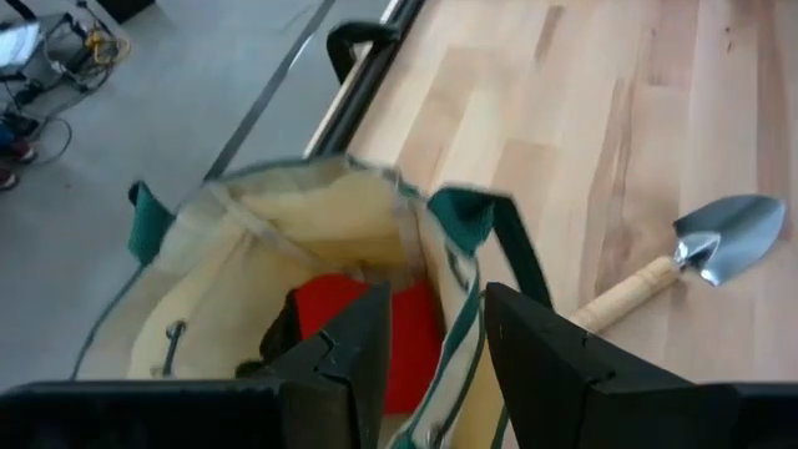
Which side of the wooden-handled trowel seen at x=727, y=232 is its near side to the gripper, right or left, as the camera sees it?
left

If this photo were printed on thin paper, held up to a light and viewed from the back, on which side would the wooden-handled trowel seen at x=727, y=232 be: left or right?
left

